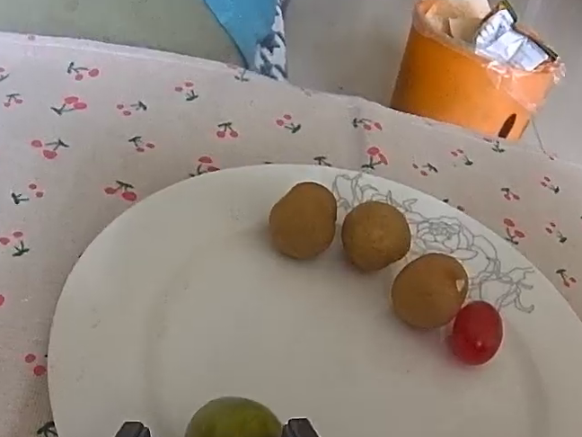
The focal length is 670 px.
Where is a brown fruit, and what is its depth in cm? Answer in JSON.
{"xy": [302, 219], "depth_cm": 25.0}
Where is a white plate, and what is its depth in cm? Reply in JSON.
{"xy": [182, 308], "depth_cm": 23.2}
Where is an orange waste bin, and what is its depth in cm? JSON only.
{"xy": [442, 82], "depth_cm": 71.3}
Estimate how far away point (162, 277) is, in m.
0.24
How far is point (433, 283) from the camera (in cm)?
23.1
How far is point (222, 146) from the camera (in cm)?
31.4
